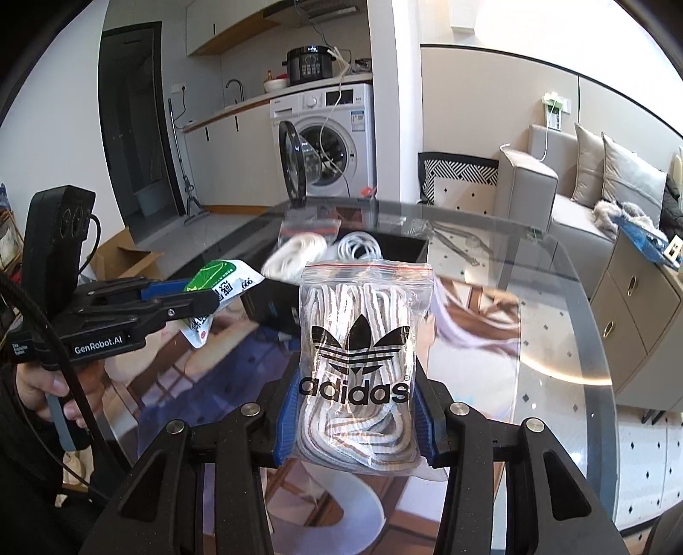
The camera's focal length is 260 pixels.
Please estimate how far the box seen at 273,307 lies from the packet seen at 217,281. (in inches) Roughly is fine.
Roughly 3 inches in a straight line.
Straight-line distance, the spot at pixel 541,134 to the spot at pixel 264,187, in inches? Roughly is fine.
They're about 73 inches apart.
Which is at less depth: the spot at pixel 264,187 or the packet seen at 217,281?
The closer one is the packet seen at 217,281.
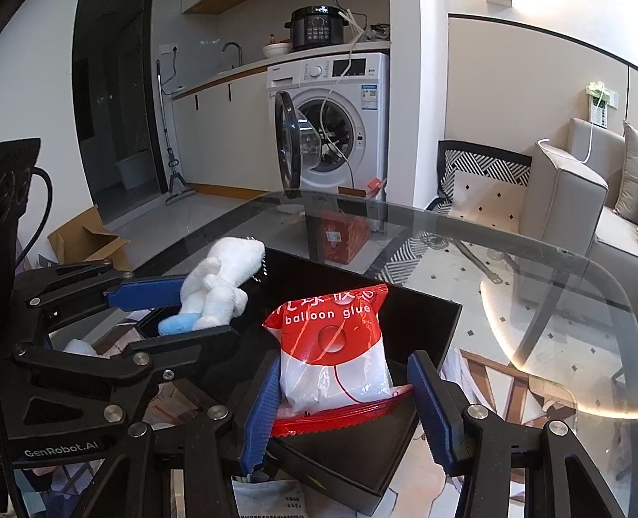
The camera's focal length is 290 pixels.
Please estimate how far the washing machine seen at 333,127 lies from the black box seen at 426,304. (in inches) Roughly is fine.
Roughly 47 inches in a straight line.
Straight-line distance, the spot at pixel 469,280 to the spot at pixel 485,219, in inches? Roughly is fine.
They're about 54 inches apart.
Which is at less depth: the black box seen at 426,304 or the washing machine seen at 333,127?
The closer one is the black box.
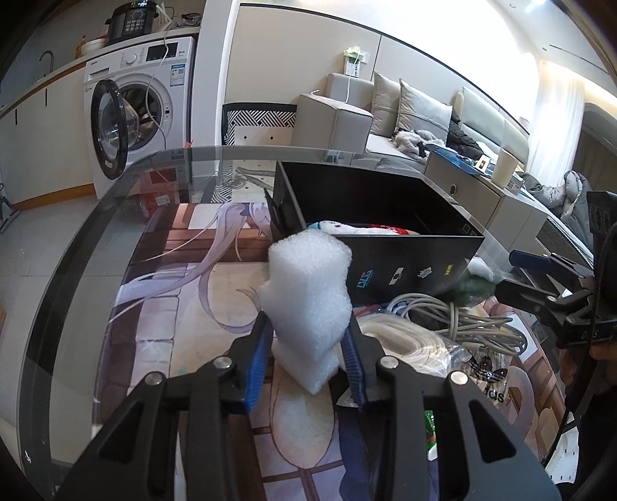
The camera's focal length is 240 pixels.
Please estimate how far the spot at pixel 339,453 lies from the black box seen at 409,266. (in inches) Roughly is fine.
Roughly 6 inches in a straight line.
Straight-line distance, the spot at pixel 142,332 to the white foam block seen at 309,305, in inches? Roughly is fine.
They're about 5 inches apart.
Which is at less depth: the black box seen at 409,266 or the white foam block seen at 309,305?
The closer one is the white foam block.
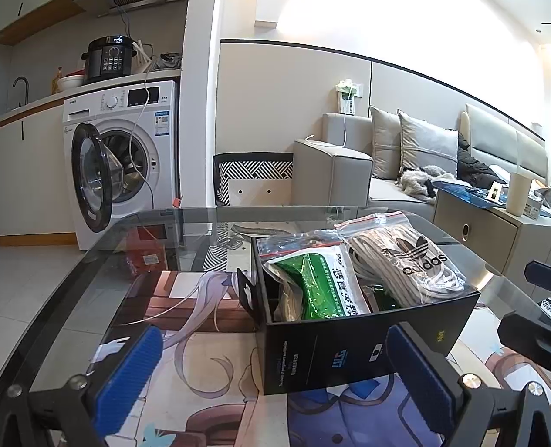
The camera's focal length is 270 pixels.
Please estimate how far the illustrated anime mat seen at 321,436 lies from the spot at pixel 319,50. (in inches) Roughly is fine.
Roughly 76 inches in a straight line.
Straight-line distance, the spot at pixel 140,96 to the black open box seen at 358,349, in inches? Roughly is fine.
They're about 49 inches apart.
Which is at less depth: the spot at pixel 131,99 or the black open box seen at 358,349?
The closer one is the black open box seen at 358,349.
